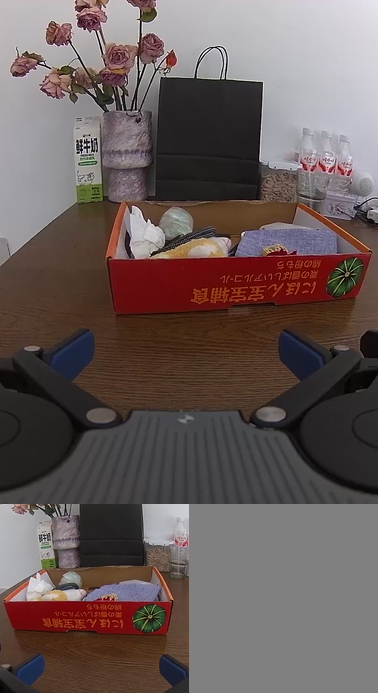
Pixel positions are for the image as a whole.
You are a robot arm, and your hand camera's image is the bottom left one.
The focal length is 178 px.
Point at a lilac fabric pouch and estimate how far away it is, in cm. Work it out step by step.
Location: (131, 592)
Edges: (91, 592), (159, 592)
Size in the image = 159 - 91 = 68 px
Real size ≈ 14.9 cm
Distance from the camera = focal length · real size / size in the image = 178 · 14.9 / 68 = 39.0 cm
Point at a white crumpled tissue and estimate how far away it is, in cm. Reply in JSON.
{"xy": [38, 587], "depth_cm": 39.5}
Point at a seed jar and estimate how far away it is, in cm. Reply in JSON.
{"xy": [157, 555], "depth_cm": 63.3}
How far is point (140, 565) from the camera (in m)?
0.662
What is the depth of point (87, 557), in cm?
71.2
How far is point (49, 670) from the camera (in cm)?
25.9
